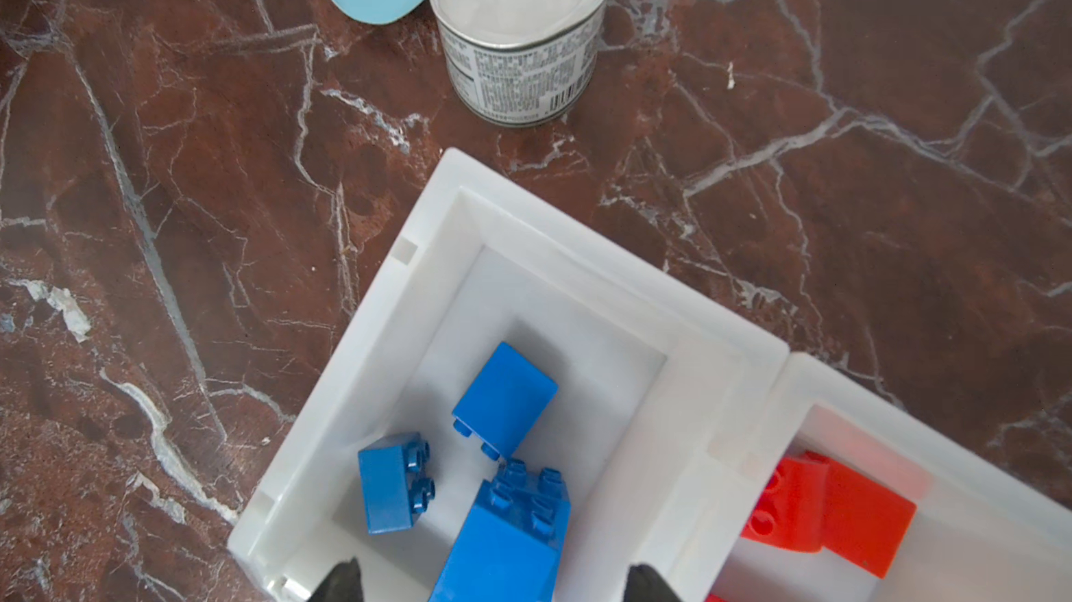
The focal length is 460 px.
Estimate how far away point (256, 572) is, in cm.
16.5
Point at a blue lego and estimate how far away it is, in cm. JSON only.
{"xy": [510, 392], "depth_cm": 20.4}
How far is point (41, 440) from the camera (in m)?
0.24
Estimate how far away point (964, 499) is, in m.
0.14
